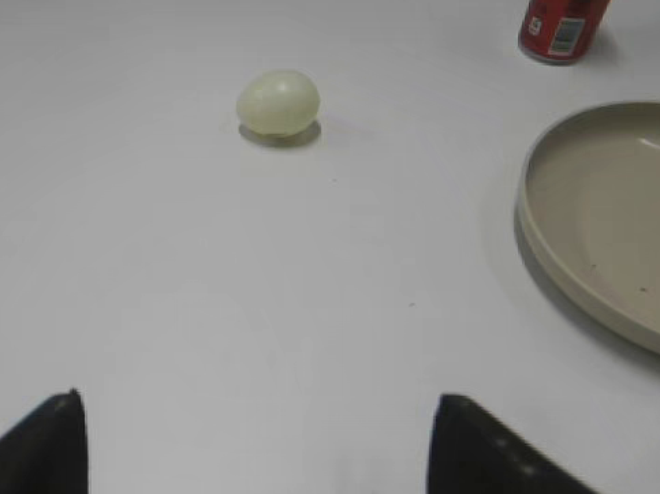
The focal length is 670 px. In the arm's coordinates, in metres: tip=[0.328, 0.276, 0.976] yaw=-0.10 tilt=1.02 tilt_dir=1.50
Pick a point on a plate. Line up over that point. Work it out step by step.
Plate: pixel (597, 208)
Where the gripper would land: below the image
Offset right in the image ≈ 0.207 m
Offset up in the image ≈ 0.239 m
Image right, in the arm's axes = (cos(yaw), sin(yaw)) = (cos(-0.10), sin(-0.10)) = (0.995, -0.100)
Image up, in the arm's axes = (-sin(yaw), cos(yaw)) = (0.100, 0.995)
Move = offset right × image right + offset up × image up = 0.207 × (0.995, -0.100) + 0.239 × (0.100, 0.995) = (0.230, 0.217) m
Target = tip + move = (0.328, 0.276) + (0.230, 0.217) = (0.558, 0.493) m
Distance to move = √(0.230² + 0.217²) = 0.316 m
Lined up to begin with (within 0.02 m)? 0.316 ≥ 0.02, so no
